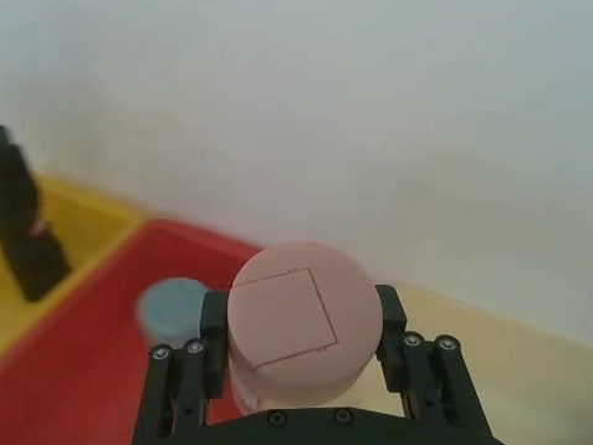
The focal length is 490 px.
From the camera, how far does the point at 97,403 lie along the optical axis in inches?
14.47

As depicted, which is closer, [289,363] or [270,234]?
[289,363]

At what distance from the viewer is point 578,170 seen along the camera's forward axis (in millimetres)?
267

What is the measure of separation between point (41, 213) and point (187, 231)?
12.1cm

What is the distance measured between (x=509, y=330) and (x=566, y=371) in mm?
45

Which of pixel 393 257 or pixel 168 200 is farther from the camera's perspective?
pixel 168 200

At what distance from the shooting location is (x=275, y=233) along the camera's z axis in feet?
1.299

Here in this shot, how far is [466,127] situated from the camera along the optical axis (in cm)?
27.8

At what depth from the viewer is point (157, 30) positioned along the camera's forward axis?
329 mm

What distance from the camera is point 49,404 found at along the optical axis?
361 mm

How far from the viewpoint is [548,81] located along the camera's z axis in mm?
246

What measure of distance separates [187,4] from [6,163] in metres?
0.171

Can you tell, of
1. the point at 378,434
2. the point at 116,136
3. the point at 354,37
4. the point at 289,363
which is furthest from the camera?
the point at 116,136

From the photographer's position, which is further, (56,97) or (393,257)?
(56,97)

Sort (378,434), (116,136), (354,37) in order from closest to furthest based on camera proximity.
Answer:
(378,434)
(354,37)
(116,136)

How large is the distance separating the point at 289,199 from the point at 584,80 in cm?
20.2

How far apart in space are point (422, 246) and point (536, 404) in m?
0.145

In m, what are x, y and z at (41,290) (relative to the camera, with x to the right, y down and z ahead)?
(-0.226, 0.060, 0.428)

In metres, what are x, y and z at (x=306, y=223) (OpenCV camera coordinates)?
(0.007, 0.000, 0.375)

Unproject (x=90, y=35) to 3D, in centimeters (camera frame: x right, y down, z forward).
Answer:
(-15.6, -14.2, 35.7)

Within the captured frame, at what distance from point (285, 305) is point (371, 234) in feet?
0.684

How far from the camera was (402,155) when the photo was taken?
1.005ft

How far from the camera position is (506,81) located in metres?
0.254
